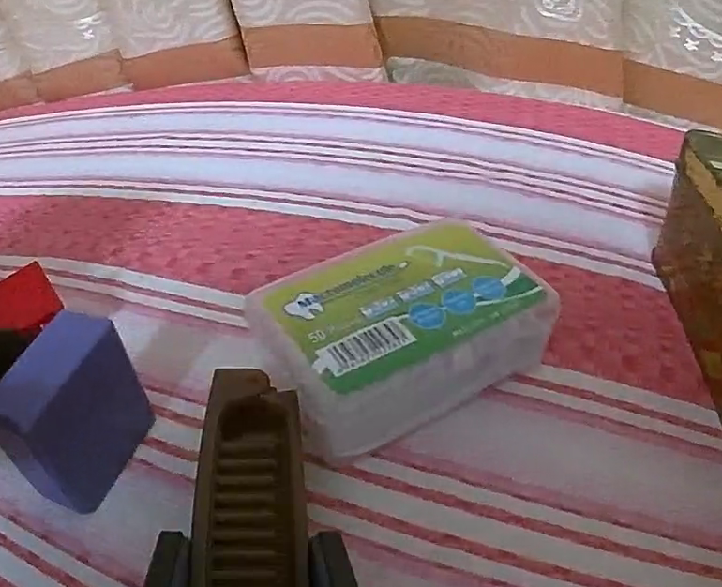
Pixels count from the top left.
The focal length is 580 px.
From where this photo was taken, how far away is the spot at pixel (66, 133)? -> 34.8 centimeters
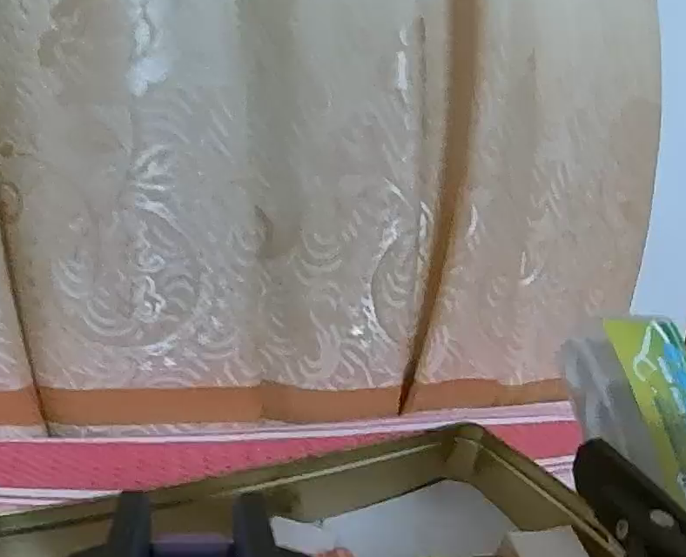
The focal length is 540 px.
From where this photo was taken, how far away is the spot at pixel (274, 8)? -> 31.6 centimeters
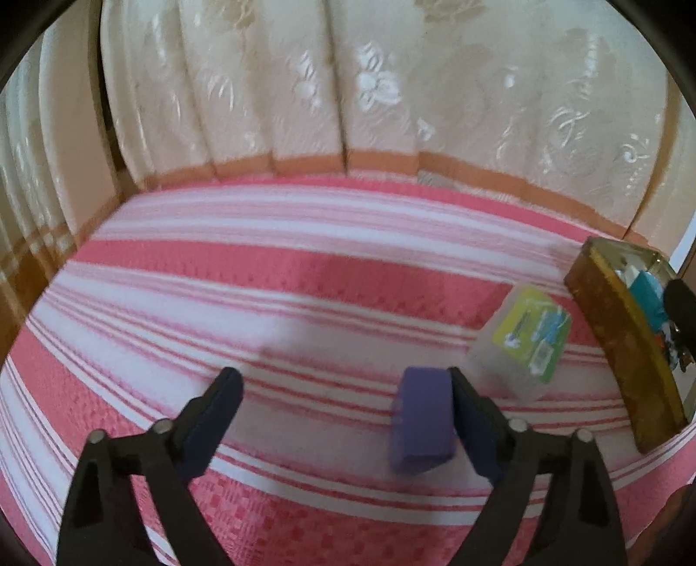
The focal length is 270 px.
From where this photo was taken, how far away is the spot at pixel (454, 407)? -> 9.3 centimeters
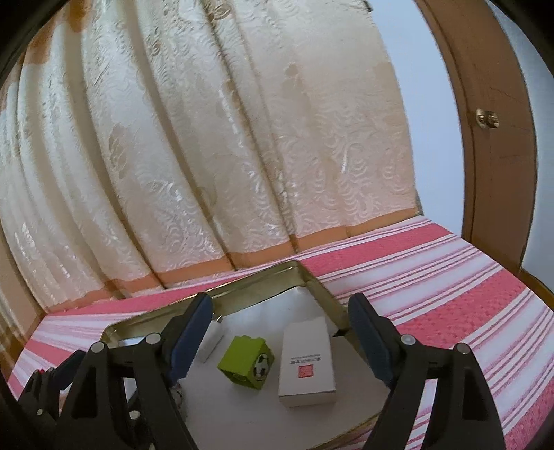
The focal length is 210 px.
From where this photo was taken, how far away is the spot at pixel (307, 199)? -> 31.3 centimeters
